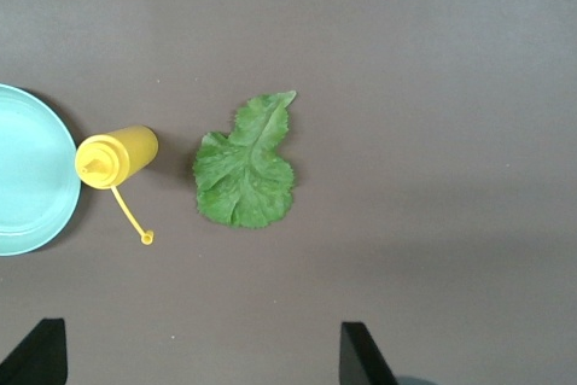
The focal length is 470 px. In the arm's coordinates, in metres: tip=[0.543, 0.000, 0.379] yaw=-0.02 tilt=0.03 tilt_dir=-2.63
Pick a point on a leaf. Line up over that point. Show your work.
Leaf: pixel (244, 181)
Going straight down, the gripper lands at: (235, 171)
Error right in the image: about 0.010 m
Error up in the image: about -0.013 m
Image right, in the arm's axes = (cos(yaw), sin(yaw)) = (cos(-0.02), sin(-0.02)) = (1.000, -0.020)
Image up, in the arm's axes = (-sin(yaw), cos(yaw)) = (0.020, 1.000)
Move = error right * image right + error up * image up = 0.010 * (1.000, -0.020) + (-0.013) * (0.020, 1.000) = (0.010, -0.013) m
Goal = tip + move = (0.543, 0.000) + (0.010, -0.013) = (0.553, -0.013) m
Distance to move = sqrt(0.010^2 + (-0.013)^2) = 0.016 m
Lined up before the move (within 0.02 m)? 0.016 < 0.02, so yes
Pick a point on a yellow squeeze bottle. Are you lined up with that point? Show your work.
Yellow squeeze bottle: pixel (110, 157)
Going straight down, the gripper lands at: (235, 171)
Error right in the image: about -0.100 m
Error up in the image: about 0.034 m
Image right, in the arm's axes = (cos(yaw), sin(yaw)) = (cos(-0.02), sin(-0.02)) = (1.000, -0.020)
Image up, in the arm's axes = (-sin(yaw), cos(yaw)) = (0.020, 1.000)
Move = error right * image right + error up * image up = -0.100 * (1.000, -0.020) + 0.034 * (0.020, 1.000) = (-0.099, 0.036) m
Goal = tip + move = (0.543, 0.000) + (-0.099, 0.036) = (0.444, 0.036) m
Distance to move = sqrt((-0.099)^2 + 0.036^2) = 0.105 m
Lined up (within 0.02 m)? 0.105 >= 0.02, so no
